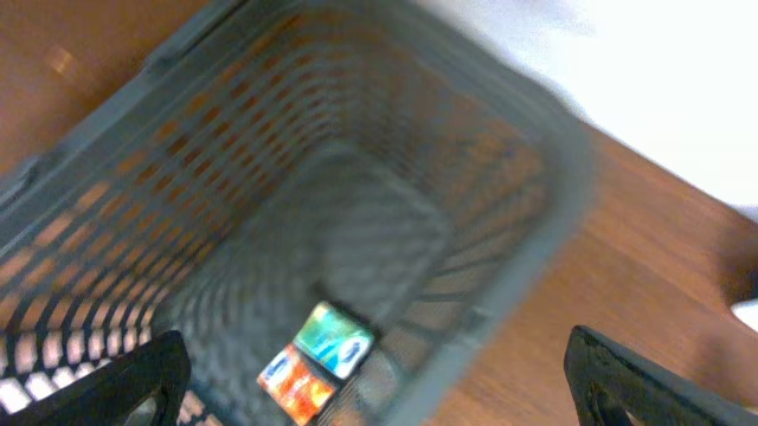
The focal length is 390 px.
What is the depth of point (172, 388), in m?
0.088
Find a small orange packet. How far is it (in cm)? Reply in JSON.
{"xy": [301, 392], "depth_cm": 43.0}
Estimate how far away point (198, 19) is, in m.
0.281
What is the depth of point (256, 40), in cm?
31.7
